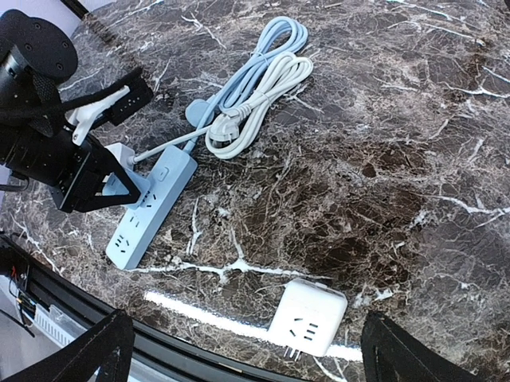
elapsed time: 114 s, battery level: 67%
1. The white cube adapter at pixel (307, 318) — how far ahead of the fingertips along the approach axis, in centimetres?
8.3 cm
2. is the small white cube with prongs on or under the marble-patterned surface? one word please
on
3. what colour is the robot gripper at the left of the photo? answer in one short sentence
the gripper is black.
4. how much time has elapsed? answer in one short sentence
114 seconds have elapsed.
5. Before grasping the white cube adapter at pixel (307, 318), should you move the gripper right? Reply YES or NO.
YES
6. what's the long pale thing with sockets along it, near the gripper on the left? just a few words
a power strip
